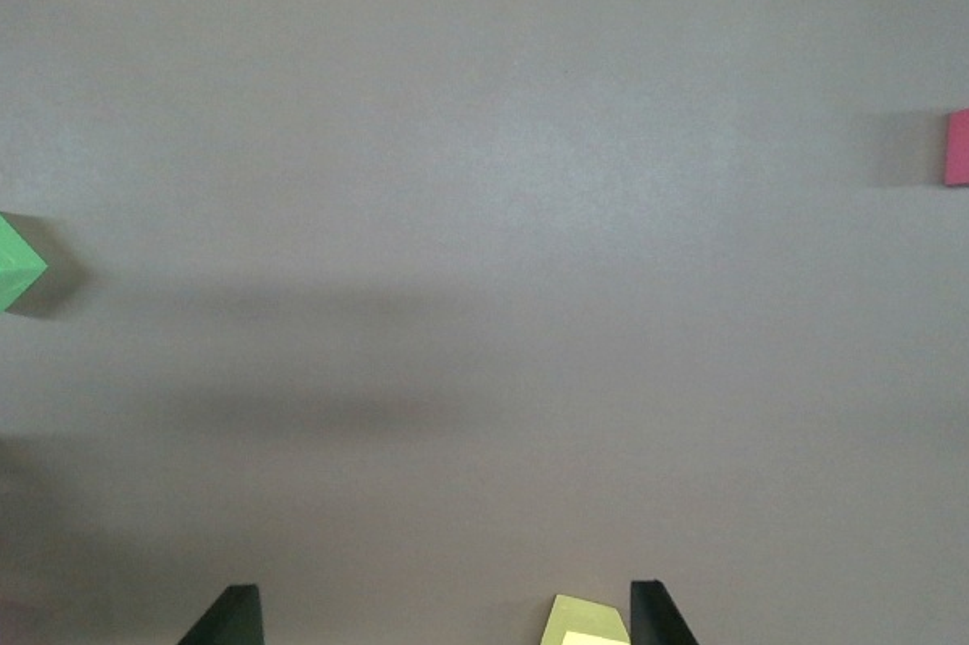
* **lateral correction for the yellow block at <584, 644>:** right
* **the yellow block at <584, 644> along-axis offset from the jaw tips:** 0.364 metres
